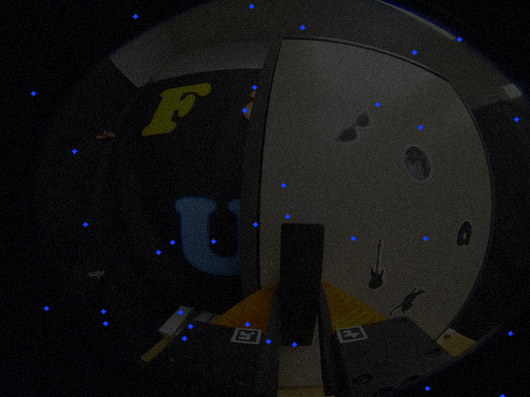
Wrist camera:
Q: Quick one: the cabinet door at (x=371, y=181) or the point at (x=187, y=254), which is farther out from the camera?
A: point at (x=187, y=254)
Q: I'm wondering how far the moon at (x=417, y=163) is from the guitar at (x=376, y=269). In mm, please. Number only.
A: 132
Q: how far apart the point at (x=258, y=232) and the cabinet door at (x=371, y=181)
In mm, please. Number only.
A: 111
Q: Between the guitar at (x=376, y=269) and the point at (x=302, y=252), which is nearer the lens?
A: point at (x=302, y=252)
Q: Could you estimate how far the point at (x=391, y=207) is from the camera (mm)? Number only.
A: 134
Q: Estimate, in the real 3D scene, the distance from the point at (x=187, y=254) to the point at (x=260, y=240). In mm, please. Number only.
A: 503
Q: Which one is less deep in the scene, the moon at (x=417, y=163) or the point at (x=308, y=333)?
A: point at (x=308, y=333)
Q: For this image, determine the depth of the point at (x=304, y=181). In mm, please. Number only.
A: 148
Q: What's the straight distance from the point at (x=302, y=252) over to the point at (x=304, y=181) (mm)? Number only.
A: 69
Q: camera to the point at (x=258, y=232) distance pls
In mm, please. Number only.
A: 150
